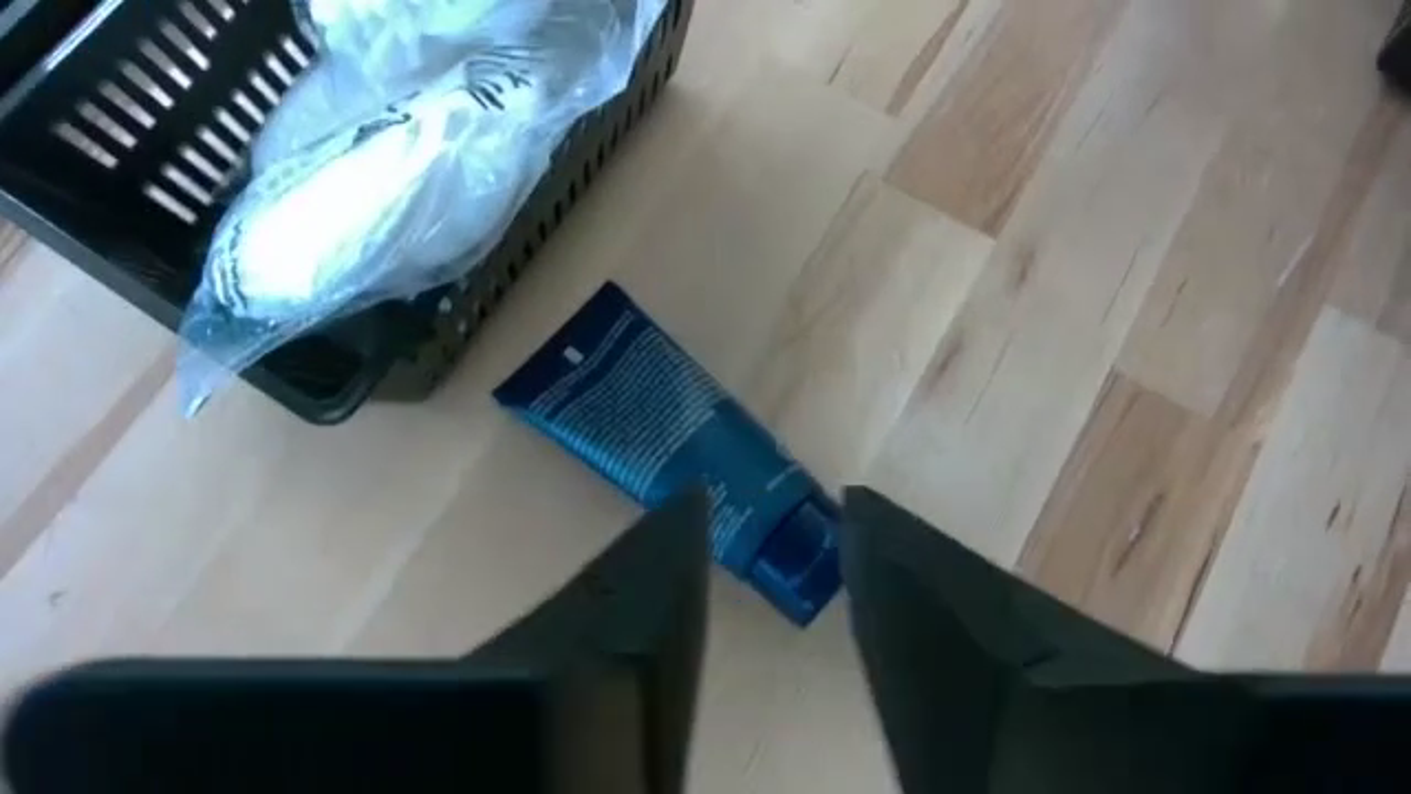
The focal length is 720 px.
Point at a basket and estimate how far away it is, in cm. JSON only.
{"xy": [142, 133], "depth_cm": 17.6}
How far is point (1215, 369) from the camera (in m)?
0.199
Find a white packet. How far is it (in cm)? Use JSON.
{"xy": [419, 133], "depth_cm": 13.7}
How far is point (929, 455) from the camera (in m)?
0.194
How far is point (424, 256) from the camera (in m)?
0.130
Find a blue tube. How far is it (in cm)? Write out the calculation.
Pixel: (660, 437)
Edge pixels: (552, 338), (826, 603)
Span in pixels = √((826 - 552)² + (603 - 338)²) = 381 px
Physical span ≈ 10.3 cm
Distance = focal length × physical span / span in pixels = 720 × 10.3 / 381 = 19.5 cm
